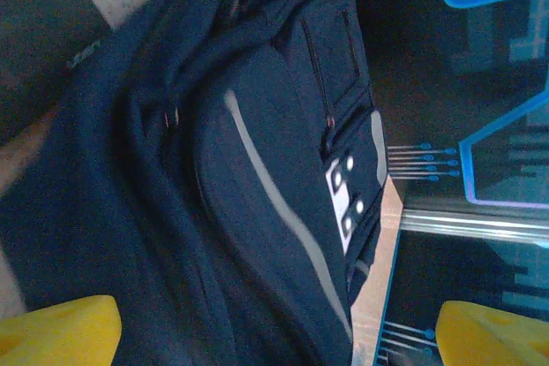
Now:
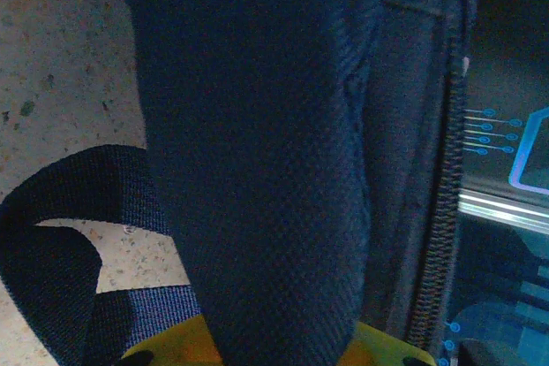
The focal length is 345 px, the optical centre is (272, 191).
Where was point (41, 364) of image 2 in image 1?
out of view
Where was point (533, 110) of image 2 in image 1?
[459, 139]
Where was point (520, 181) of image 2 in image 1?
[476, 197]
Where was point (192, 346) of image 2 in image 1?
on the gripper
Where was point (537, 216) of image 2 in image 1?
[503, 226]
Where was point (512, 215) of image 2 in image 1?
[479, 229]
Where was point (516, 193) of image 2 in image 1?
[477, 208]
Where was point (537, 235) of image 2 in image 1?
[506, 244]
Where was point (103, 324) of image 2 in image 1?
out of view
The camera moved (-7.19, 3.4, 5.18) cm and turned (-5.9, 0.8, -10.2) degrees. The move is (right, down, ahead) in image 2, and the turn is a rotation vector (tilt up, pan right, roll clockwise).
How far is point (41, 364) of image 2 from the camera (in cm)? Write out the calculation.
In image 1: out of view, so can't triangulate
Depth by eye ≈ 13.8 cm
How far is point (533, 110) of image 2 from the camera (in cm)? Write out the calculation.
In image 1: (459, 139)
Lens distortion: small
Corrected for the turn = (459, 139) rotated by (5.9, -0.8, 10.2) degrees = (465, 137)
Parallax in x = 465 - 533 = -68 px
Pixels from centre = 465 - 272 = 193 px
Depth = (focal length × move right - pixels from centre × move ahead) / parallax = (345 × (-7.19) - 193 × 5.18) / (-68) = (-2480.55 - 999.74) / (-68) = -3480.29 / (-68) = 51.2 cm
